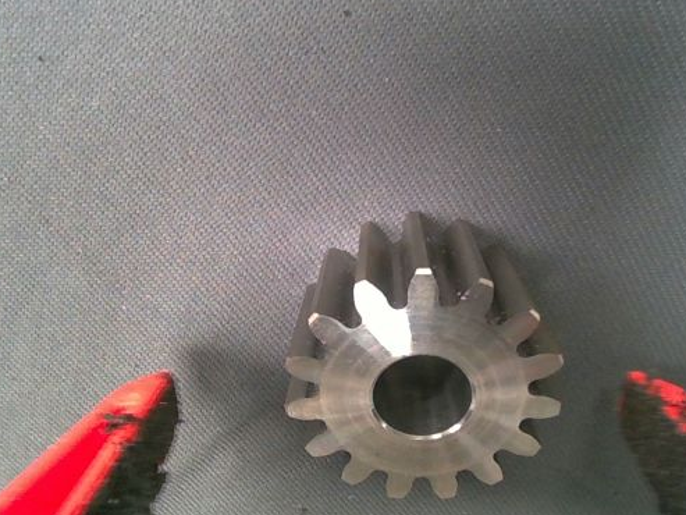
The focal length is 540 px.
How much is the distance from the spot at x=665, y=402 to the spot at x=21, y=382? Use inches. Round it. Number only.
5
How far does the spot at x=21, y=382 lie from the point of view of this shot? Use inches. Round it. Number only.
5
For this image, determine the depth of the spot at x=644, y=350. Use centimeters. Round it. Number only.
10
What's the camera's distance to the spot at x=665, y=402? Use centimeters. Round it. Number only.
8
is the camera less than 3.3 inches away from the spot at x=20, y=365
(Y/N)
N
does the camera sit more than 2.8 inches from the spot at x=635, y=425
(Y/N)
Y
